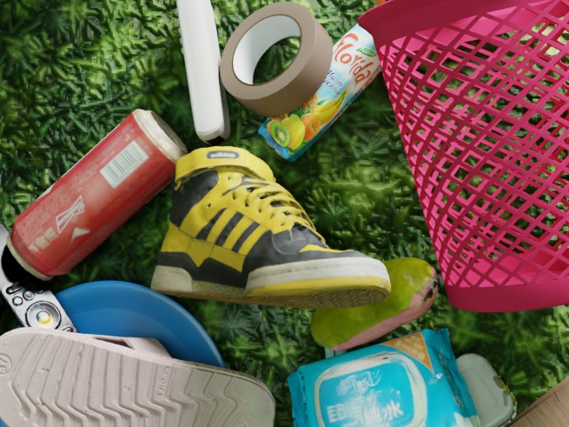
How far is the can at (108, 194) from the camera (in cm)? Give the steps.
Opposite edges: (20, 266), (171, 128)
Physical size across the view ≈ 17.9 cm
Size in the image = √((171 - 20)² + (266 - 128)²) = 205 px
Focal length ≈ 800 px
Depth = focal length × physical size / size in the image = 800 × 17.9 / 205 = 69.9 cm
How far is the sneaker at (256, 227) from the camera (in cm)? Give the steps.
Opposite edges: (157, 257), (390, 282)
Physical size across the view ≈ 18.3 cm
Size in the image = √((390 - 157)² + (282 - 257)²) = 234 px
Depth = focal length × physical size / size in the image = 800 × 18.3 / 234 = 62.6 cm
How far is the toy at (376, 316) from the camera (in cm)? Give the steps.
Opposite edges: (320, 345), (432, 267)
Physical size across the view ≈ 10.9 cm
Size in the image = √((432 - 320)² + (345 - 267)²) = 136 px
Depth = focal length × physical size / size in the image = 800 × 10.9 / 136 = 64.1 cm
